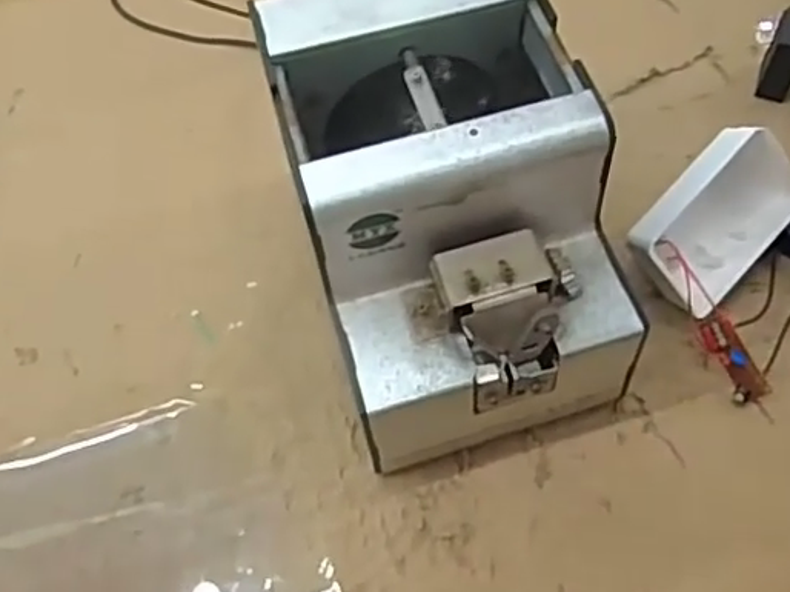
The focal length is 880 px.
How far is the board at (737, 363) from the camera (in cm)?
42.5
